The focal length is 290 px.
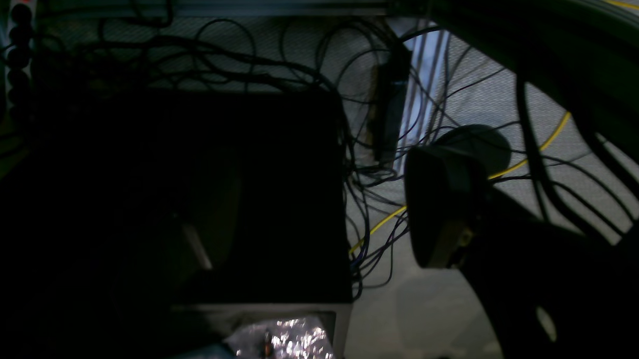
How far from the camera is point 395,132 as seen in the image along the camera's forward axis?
0.613 metres

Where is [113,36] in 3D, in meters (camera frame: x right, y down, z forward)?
(-0.392, -0.273, 0.558)

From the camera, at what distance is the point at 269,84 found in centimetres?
58.8

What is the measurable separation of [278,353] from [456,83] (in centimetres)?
56.6

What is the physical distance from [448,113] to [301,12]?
0.358 metres

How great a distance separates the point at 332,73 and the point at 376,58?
90 millimetres

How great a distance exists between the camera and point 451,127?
617 mm

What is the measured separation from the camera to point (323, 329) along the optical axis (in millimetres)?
258

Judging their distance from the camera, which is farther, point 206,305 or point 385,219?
point 385,219

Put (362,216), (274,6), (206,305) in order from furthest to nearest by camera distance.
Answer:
(362,216) → (274,6) → (206,305)

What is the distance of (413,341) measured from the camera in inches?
41.18

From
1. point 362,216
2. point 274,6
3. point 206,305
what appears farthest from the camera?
point 362,216

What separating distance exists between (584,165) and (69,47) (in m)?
1.186

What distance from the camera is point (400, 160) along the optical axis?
0.657 metres

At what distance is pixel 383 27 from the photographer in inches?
20.36

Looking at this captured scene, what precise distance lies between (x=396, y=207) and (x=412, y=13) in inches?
17.26

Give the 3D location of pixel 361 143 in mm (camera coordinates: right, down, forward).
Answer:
(97, -82, 648)

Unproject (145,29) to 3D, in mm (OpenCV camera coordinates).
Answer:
(-325, -281, 547)

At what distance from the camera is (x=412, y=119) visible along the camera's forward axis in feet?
1.993

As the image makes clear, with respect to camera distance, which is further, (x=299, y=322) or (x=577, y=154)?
(x=577, y=154)

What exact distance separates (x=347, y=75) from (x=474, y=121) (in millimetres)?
297

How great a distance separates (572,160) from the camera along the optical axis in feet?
2.236

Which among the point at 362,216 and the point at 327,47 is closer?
the point at 327,47
